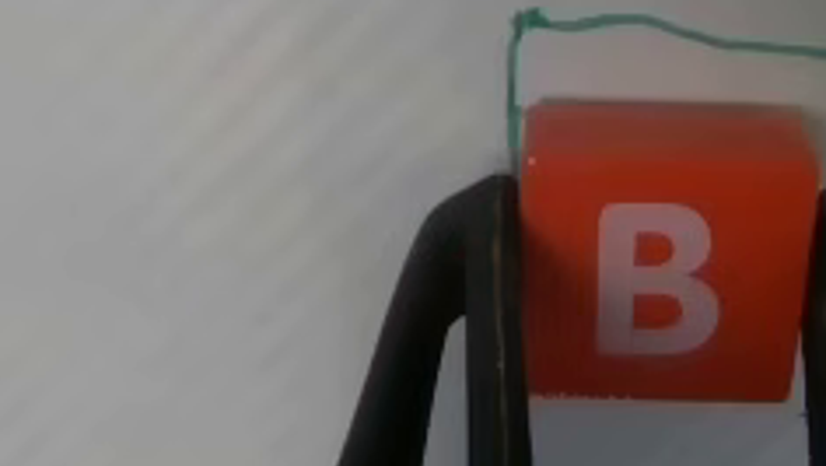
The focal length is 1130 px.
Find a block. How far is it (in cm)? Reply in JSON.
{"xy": [666, 197], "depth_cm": 11.3}
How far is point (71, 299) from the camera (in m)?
0.140
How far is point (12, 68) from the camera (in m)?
0.127
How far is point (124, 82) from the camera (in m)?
0.127
